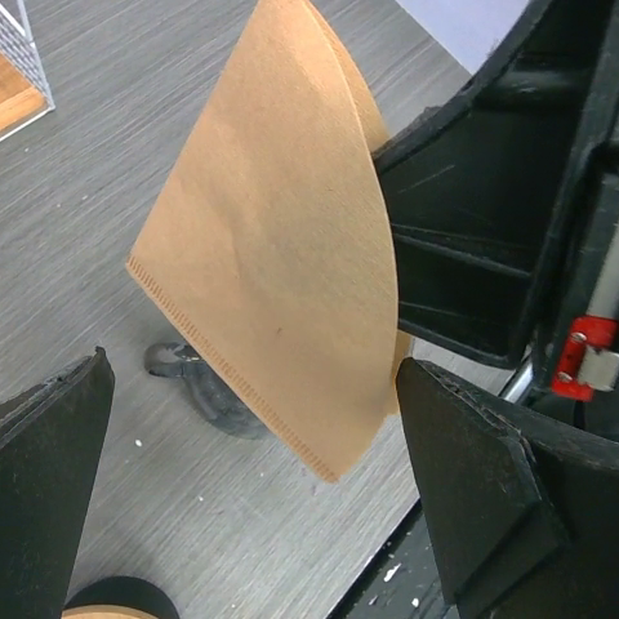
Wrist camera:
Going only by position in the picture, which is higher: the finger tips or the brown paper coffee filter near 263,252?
The brown paper coffee filter near 263,252 is higher in the picture.
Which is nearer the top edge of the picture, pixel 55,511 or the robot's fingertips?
The robot's fingertips are nearer the top of the picture than pixel 55,511.
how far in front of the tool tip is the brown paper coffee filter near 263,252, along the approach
2.7cm along the approach axis.
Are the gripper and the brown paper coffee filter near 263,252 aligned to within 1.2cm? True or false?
False.
